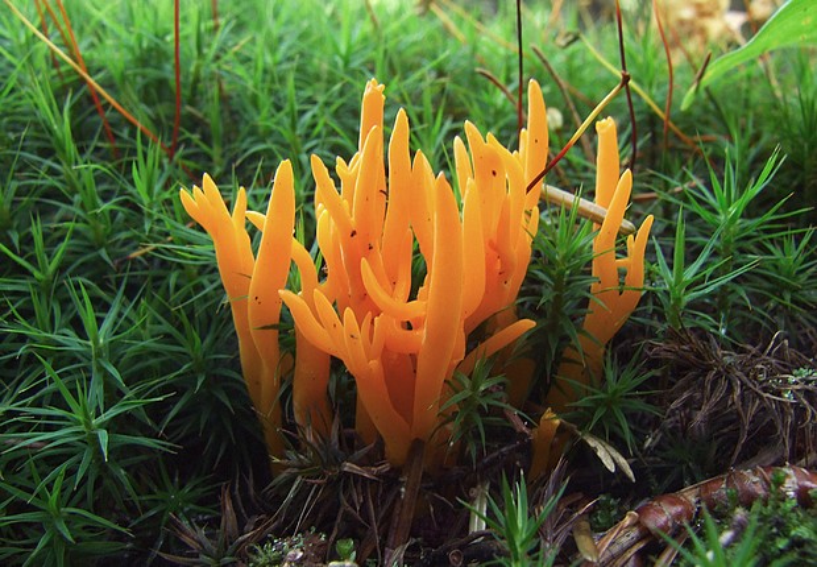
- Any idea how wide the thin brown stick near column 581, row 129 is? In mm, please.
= 1
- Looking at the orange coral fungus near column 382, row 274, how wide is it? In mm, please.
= 61
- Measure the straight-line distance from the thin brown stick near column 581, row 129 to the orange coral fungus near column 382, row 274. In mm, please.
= 38
